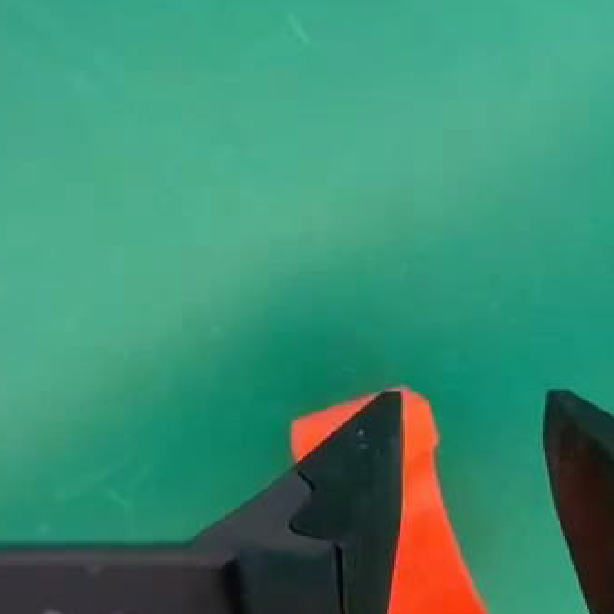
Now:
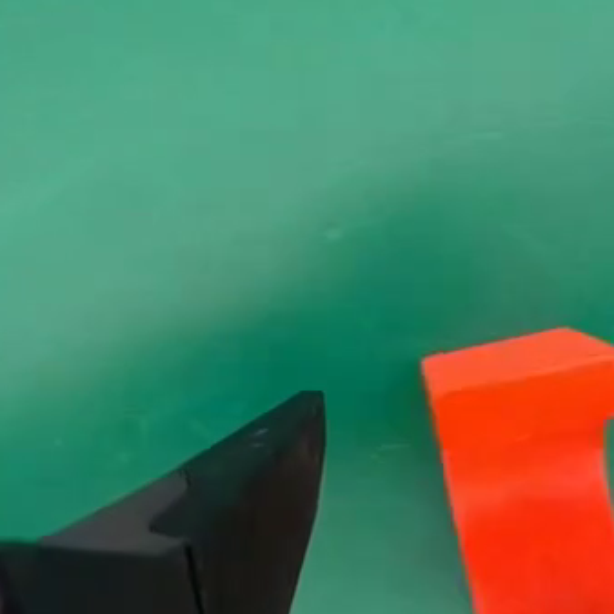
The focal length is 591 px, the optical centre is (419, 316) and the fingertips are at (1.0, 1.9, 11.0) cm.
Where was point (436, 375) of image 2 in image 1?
[299, 433]
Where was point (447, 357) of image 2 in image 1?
[309, 419]
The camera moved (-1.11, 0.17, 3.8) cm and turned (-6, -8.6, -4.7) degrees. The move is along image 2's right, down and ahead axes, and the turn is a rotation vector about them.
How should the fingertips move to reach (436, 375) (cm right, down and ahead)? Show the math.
Same point in image 1: (299, 433)
Lens distortion: small
Corrected for the turn = (299, 433) rotated by (6, 8.6, 4.7) degrees = (384, 362)
Disparity in x = 384 − 436 = -52 px
Pixels from centre = 384 − 419 = -35 px
Depth = (focal length × move right − pixels from centre × move ahead) ÷ disparity = (591 × (-1.11) − (-35) × 3.8) ÷ (-52) = (-656.01 − (-133)) ÷ (-52) = -523.01 ÷ (-52) = 10.1 cm
Right of the camera = (x − centre x) × depth ÷ focal length = (436 − 419) × 10.1 ÷ 591 = 0.3 cm
Down from the camera = (y − centre y) × depth ÷ focal length = (375 − 316) × 10.1 ÷ 591 = 1.0 cm
Offset = (right, down, depth) − fingertips = (0.3, 1.0, 10.1) − (1.0, 1.9, 11.0) = (-0.7, -0.9, -0.9) cm
Is that point where the fingertips would close? maybe
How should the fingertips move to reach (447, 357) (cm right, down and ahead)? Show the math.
Same point in image 1: (309, 419)
Lens distortion: small
Corrected for the turn = (309, 419) rotated by (6, 8.6, 4.7) degrees = (394, 349)
Disparity in x = 394 − 447 = -53 px
Pixels from centre = 394 − 419 = -25 px
Depth = (focal length × move right − pixels from centre × move ahead) ÷ disparity = (591 × (-1.11) − (-25) × 3.8) ÷ (-53) = (-656.01 − (-95)) ÷ (-53) = -561.01 ÷ (-53) = 10.6 cm
Right of the camera = (x − centre x) × depth ÷ focal length = (447 − 419) × 10.6 ÷ 591 = 0.5 cm
Down from the camera = (y − centre y) × depth ÷ focal length = (357 − 316) × 10.6 ÷ 591 = 0.7 cm
Offset = (right, down, depth) − fingertips = (0.5, 0.7, 10.6) − (1.0, 1.9, 11.0) = (-0.5, -1.2, -0.4) cm
Is that point where the fingertips would close? maybe
